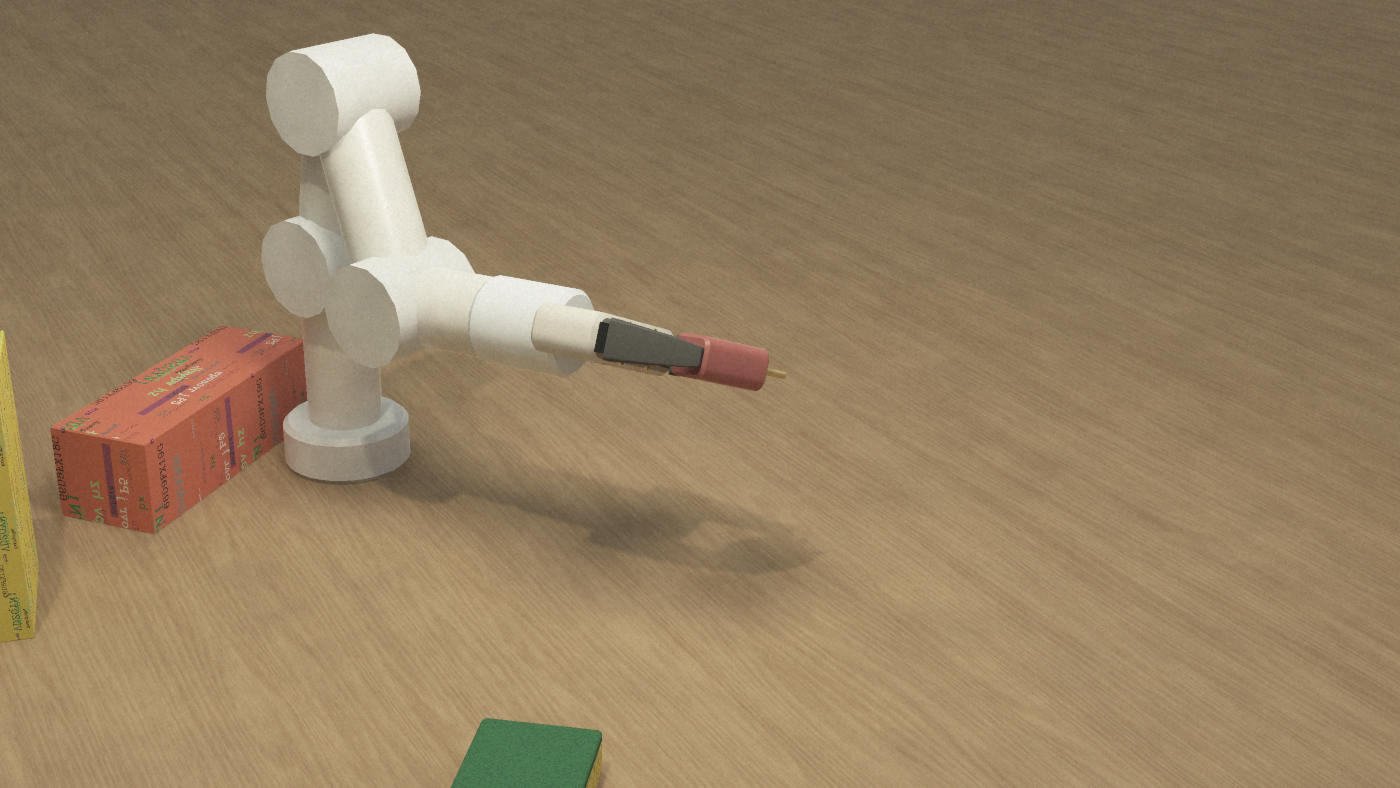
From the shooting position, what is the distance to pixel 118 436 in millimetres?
1132

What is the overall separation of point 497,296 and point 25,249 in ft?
2.657

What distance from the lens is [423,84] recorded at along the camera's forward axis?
7.637 ft

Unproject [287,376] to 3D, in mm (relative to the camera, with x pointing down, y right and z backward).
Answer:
(-13, -309, -1280)

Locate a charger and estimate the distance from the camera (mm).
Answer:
[729, 363], 998 mm

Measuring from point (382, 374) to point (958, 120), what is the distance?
106.3cm

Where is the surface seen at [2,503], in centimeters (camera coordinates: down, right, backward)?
(6.3, -40.3, -98.9)

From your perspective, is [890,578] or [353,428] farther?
[353,428]

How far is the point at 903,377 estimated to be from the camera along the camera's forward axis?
1.430 meters

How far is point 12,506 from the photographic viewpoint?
39.03 inches

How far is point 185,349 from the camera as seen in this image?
4.174 feet

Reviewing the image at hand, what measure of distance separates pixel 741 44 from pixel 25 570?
5.839 feet

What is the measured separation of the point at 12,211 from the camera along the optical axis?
1778mm

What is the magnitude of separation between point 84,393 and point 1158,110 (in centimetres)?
149.7

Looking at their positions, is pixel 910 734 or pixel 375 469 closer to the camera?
pixel 910 734

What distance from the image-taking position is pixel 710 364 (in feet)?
3.252

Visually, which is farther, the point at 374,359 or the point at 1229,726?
the point at 374,359

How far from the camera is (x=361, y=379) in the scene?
1216 mm
